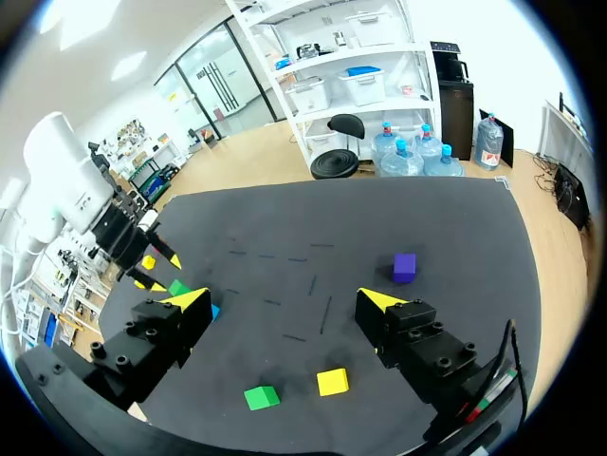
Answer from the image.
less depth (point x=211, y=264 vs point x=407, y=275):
Point x=407, y=275
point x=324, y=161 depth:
1237mm
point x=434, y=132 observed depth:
983mm
